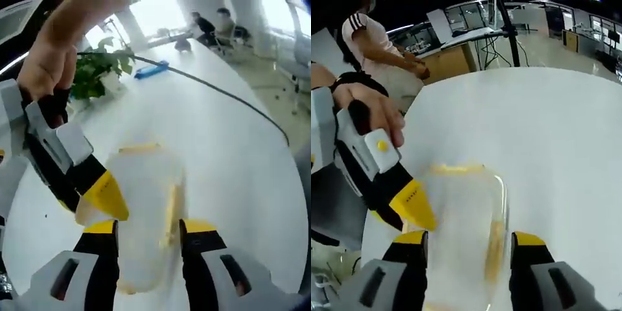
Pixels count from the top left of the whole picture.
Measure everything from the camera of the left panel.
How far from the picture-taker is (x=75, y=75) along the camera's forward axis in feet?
1.355

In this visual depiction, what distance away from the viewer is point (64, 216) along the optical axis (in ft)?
0.845

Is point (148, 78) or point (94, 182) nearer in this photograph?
point (94, 182)

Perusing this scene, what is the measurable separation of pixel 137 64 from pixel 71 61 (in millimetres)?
1008

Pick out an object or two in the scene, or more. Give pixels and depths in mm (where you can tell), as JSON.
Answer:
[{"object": "green plant", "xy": [96, 71], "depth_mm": 445}, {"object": "clear food container", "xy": [148, 214]}]

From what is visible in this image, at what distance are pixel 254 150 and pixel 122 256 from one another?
11.12 inches

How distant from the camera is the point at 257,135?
0.690ft

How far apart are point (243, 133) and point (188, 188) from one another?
15.4 centimetres

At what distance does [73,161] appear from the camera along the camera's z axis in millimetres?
86

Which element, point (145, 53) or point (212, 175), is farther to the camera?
point (145, 53)

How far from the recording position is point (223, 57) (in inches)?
89.20

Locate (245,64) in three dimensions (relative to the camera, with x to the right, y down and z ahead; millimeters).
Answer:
(1922, -1913, 1934)

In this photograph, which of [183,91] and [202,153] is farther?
[183,91]

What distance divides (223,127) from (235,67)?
2.799 meters

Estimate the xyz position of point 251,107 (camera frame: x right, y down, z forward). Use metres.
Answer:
(0.231, -0.115, 0.256)

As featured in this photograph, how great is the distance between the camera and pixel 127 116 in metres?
0.410

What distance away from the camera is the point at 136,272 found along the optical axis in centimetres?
14.8

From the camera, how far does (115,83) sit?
1.685 feet
